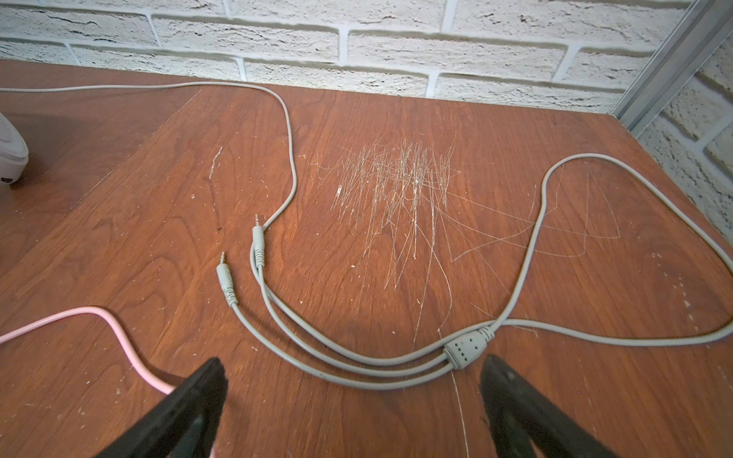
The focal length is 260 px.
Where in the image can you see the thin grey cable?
[291, 158]

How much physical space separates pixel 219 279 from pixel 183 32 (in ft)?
1.389

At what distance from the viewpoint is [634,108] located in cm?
35.9

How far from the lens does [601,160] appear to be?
0.293m

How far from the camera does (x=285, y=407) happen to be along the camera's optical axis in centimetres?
15.0

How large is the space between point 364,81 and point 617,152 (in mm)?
342

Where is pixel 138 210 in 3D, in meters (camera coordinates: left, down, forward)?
(0.198, -0.011, 0.240)

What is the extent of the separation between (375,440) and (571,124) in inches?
16.38

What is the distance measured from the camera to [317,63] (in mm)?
408

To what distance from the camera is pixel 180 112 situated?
0.348 m

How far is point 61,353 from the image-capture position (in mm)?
166

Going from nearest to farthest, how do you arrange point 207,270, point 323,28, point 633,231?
point 207,270 < point 633,231 < point 323,28

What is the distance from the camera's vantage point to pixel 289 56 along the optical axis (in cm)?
40.7

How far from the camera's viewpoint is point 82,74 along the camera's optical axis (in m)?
0.413

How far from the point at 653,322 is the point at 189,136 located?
460 mm

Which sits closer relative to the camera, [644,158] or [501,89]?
[644,158]

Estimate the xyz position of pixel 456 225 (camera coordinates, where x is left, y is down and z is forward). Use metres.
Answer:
(-0.096, 0.002, 0.234)

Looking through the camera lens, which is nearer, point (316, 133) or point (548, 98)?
point (316, 133)
